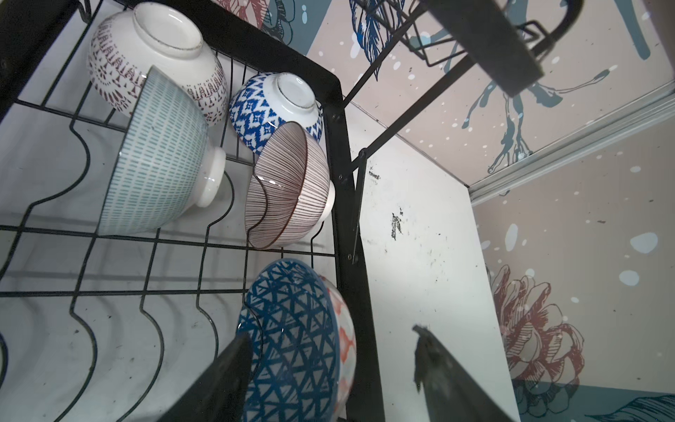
How much more forward travel do the fingers need to be level with the striped bowl near (287, 199)? Tell me briefly.
It's 179 mm.
For alignment with the striped bowl near (287, 199), what lateral step should the arm take? Tell me briefly.
About 52 mm left.
